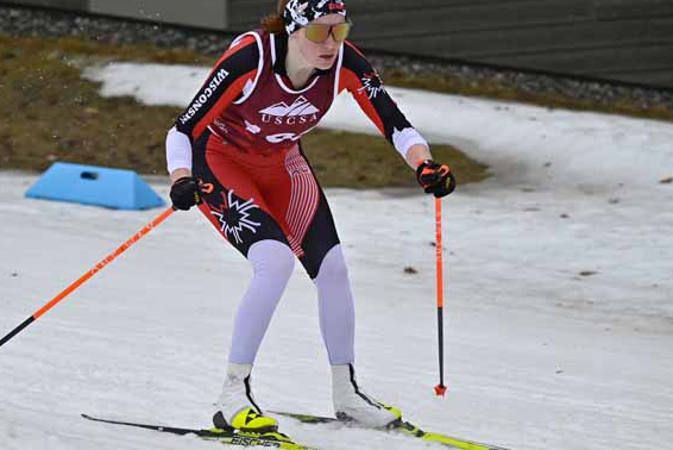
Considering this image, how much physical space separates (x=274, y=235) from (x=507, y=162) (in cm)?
1694

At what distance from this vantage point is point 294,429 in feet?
33.4

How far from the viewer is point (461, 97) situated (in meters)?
30.7

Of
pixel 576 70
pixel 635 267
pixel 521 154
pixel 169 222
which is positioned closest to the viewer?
pixel 635 267

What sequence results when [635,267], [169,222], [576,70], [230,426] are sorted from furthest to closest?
[576,70]
[169,222]
[635,267]
[230,426]

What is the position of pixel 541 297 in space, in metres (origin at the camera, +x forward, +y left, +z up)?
(17.68, -1.49, -0.52)

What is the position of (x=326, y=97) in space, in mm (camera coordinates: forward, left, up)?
(10100, 42, 532)

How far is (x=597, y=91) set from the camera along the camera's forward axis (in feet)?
104

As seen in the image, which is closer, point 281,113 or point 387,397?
point 281,113

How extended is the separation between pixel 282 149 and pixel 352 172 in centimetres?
1576

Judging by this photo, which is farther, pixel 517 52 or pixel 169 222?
pixel 517 52

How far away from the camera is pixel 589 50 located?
3142 centimetres

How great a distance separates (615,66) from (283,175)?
21.5 m

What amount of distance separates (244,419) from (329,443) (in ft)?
1.34

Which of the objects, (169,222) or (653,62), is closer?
(169,222)

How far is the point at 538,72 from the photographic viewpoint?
31.9 meters

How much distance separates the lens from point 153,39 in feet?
111

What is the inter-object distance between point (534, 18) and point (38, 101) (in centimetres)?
660

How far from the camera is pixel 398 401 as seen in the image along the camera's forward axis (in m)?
11.6

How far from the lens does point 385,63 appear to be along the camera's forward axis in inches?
1282

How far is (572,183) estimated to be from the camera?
81.7 ft

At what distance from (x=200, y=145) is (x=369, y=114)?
2.73 ft

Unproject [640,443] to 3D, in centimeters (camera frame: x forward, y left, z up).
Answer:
(1028, -128, -92)
